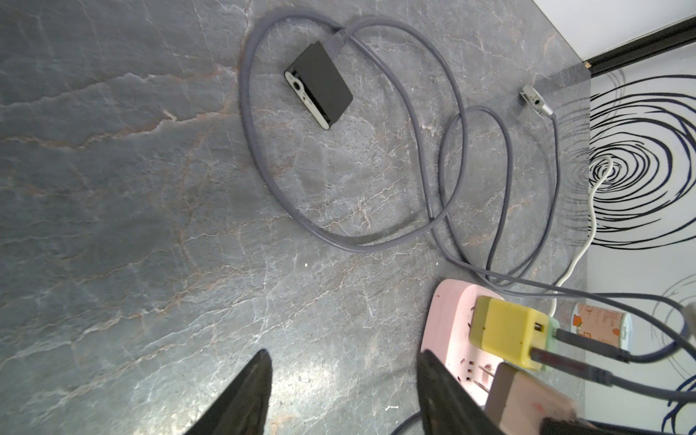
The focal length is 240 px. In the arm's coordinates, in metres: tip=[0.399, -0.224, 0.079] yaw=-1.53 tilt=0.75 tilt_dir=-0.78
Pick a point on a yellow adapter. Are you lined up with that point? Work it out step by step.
Yellow adapter: at (508, 327)
Where the gripper would land if lowered vertically: (283, 307)
Gap right in the image ≈ 0.160 m
Gap up in the image ≈ -0.028 m
Image right, in the arm's axes = (cos(yaw), sin(yaw)) = (cos(-1.53), sin(-1.53)) = (0.041, -0.999)
Image up, in the arm's axes = (-sin(yaw), cos(yaw)) = (0.999, 0.041)
Move = gap right × image right + gap up × image up = 0.160 × (0.041, -0.999) + (-0.028) × (0.999, 0.041) = (-0.021, -0.161) m
New position = tip + move = (0.399, -0.224) + (-0.021, -0.161) = (0.378, -0.385) m
Distance to move = √((-0.021)² + (-0.161)²) = 0.162 m
Lined up (within 0.02 m)? 0.162 ≥ 0.02, so no
